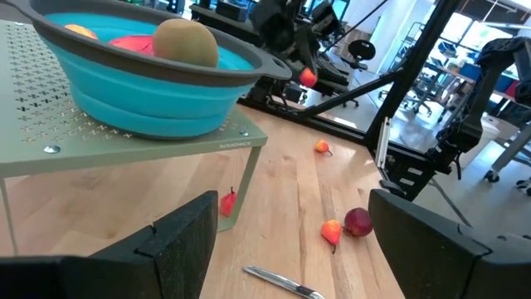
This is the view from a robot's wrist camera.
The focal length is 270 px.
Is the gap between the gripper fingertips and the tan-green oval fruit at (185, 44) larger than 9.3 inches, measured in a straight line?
Nope.
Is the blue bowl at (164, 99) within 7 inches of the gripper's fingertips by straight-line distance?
Yep.
